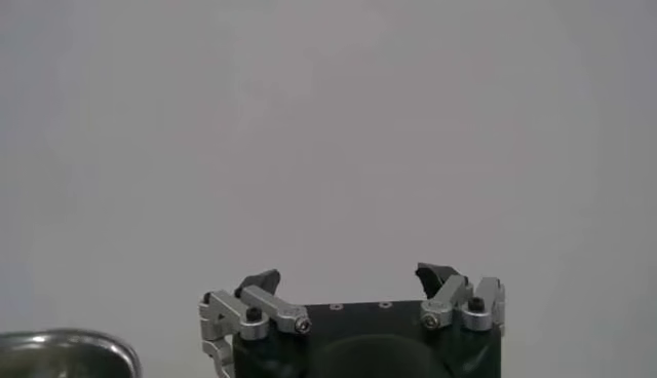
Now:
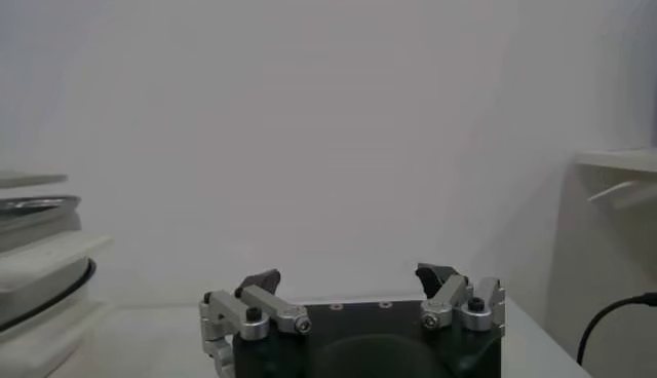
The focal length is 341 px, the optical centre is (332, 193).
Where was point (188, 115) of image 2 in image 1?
[279, 218]
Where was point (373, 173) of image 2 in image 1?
[507, 319]
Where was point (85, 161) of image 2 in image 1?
[168, 254]
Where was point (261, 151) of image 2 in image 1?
[360, 271]
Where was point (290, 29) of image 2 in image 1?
[413, 126]
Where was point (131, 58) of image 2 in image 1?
[225, 149]
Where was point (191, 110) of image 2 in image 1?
[283, 213]
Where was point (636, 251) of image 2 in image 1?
out of view
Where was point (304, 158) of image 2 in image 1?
[414, 287]
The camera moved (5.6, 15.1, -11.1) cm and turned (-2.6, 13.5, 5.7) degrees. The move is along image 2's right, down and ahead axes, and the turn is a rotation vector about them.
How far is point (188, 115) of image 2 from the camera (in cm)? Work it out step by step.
Match in image 1: (279, 218)
Lens distortion: small
Corrected for the turn = (279, 218) rotated by (2.6, -13.5, -5.7) degrees = (195, 213)
Disparity in y = 213 - 115 = 98 px
Pixels from centre = 213 - 193 = 20 px
Depth = (focal length × move down - pixels from centre × move ahead) / disparity = (341 × 15.1 - 20 × (-11.1)) / 98 = (5149.1 - (-222)) / 98 = 5371.1 / 98 = 54.8 cm
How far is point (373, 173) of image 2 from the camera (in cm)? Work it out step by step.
Match in image 1: (507, 319)
Lens distortion: small
Corrected for the turn = (507, 319) rotated by (2.6, -13.5, -5.7) degrees = (423, 279)
Disparity in y = 279 - 173 = 106 px
Pixels from centre = 279 - 193 = 86 px
Depth = (focal length × move down - pixels from centre × move ahead) / disparity = (341 × 15.1 - 86 × (-11.1)) / 106 = (5149.1 - (-954.6)) / 106 = 6103.7 / 106 = 57.6 cm
